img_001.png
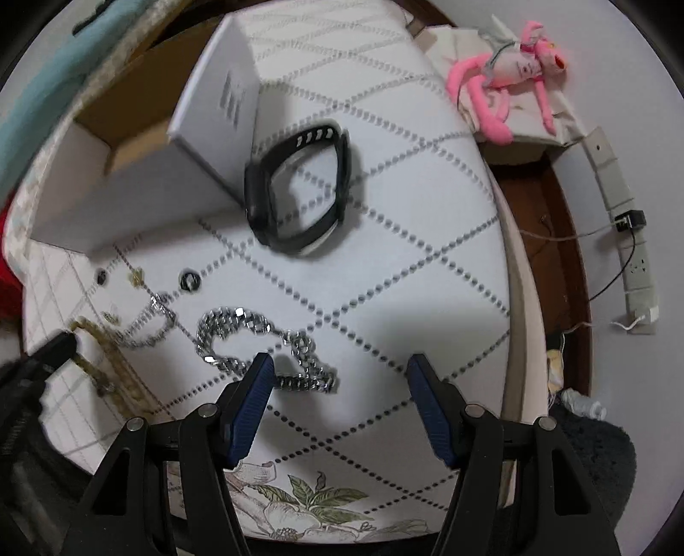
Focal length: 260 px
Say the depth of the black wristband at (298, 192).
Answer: 137 millimeters
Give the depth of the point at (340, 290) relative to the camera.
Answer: 130 millimeters
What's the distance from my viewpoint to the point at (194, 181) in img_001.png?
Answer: 101 millimeters
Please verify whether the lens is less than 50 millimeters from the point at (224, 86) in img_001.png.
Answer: no
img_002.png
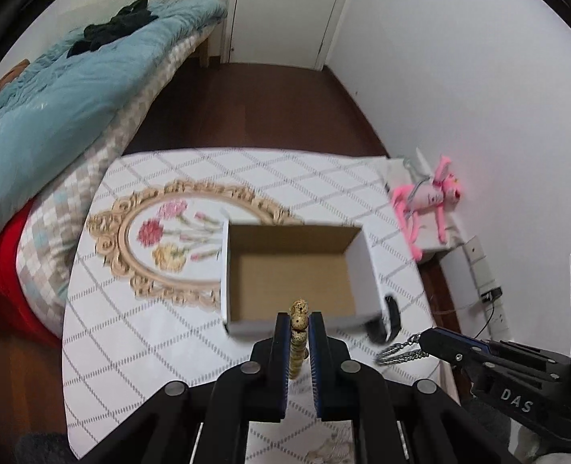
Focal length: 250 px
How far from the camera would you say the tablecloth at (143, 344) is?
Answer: 248 millimeters
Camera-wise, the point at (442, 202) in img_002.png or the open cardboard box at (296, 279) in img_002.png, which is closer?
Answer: the open cardboard box at (296, 279) in img_002.png
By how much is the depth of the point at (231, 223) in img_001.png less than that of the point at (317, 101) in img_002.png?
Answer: 1430 millimeters
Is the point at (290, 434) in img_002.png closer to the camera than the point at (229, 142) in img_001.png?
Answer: no
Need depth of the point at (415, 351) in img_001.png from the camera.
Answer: 123 millimeters
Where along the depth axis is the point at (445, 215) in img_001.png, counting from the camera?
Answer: 128 millimeters
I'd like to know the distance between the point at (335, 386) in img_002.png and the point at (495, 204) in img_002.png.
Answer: 856 millimeters
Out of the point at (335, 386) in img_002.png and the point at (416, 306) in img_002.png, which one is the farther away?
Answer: the point at (416, 306) in img_002.png
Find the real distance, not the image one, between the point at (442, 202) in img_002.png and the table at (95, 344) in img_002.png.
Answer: 1021 millimeters
